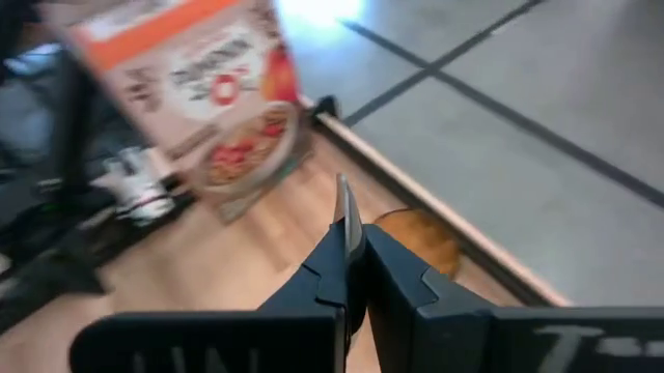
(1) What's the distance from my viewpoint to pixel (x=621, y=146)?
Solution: 1.46m
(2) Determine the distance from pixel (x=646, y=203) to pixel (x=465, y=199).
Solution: 0.67m
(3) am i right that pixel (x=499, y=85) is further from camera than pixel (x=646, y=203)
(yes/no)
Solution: yes
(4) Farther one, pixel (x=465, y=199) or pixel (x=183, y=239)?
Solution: pixel (x=465, y=199)
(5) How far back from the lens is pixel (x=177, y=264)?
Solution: 0.52m
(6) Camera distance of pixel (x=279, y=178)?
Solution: 0.57m
